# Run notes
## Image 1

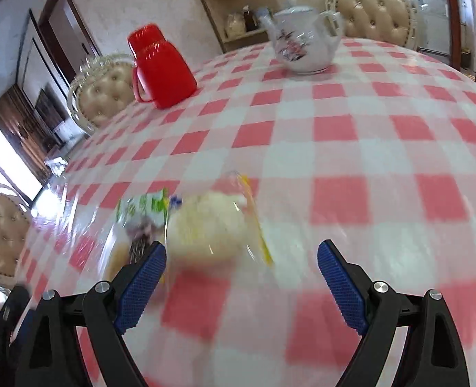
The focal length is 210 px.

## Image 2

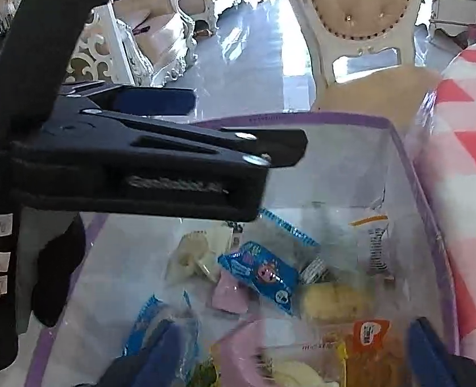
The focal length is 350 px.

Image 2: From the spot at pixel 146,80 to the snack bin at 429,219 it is 1.81m.
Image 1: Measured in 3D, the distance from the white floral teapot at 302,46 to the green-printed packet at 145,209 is 0.38m.
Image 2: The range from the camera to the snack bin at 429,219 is 0.21m.
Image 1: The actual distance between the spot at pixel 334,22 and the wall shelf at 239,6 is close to 0.97m.
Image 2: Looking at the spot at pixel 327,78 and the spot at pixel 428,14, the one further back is the spot at pixel 428,14.
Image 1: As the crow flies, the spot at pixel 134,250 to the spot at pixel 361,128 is 0.29m.
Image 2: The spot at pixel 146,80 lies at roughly 1.79m from the camera.
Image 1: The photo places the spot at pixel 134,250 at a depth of 0.18m.
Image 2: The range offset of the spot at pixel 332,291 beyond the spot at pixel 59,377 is 0.08m.
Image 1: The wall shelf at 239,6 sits 0.85m from the camera.
